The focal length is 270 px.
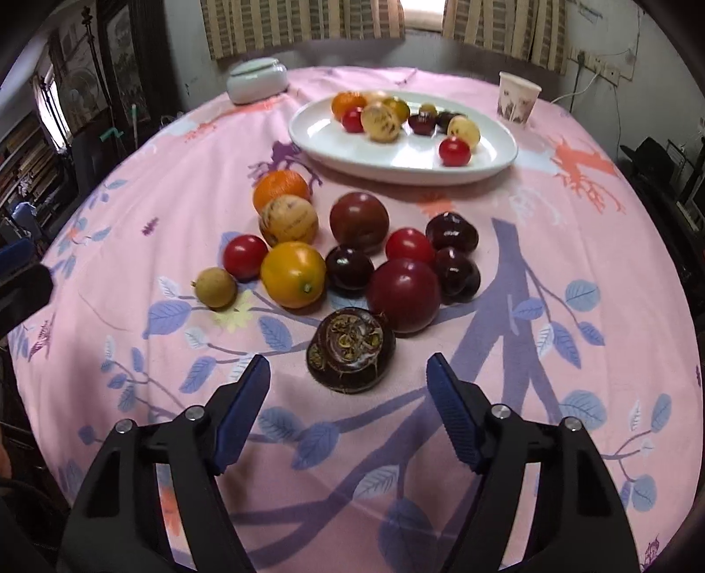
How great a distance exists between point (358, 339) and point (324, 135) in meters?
0.260

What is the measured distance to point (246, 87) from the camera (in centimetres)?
40.9

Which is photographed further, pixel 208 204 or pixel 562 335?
pixel 208 204

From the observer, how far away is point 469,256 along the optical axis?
6.96 inches

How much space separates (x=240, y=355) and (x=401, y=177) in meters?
0.169

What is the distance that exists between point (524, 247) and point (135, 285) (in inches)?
12.80

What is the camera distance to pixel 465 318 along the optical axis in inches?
5.97

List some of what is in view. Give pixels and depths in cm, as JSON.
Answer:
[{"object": "white oval plate", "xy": [396, 152], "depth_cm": 25.6}, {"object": "yellow tomato", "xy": [292, 273], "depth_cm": 14.0}, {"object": "dark ridged fruit", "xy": [350, 350], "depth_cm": 12.0}]

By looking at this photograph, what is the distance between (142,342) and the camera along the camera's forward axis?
0.150m

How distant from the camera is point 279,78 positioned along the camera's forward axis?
426mm

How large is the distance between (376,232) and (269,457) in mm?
144

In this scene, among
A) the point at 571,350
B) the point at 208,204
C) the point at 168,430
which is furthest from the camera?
the point at 208,204

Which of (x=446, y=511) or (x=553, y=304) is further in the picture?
(x=553, y=304)

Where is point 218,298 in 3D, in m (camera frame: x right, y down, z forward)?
(-0.081, 0.007, 0.156)

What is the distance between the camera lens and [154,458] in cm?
5.5

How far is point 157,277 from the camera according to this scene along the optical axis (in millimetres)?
184

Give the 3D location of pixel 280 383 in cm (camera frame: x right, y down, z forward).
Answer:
(-3.6, 5.1, 13.5)

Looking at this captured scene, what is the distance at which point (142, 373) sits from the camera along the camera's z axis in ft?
0.448
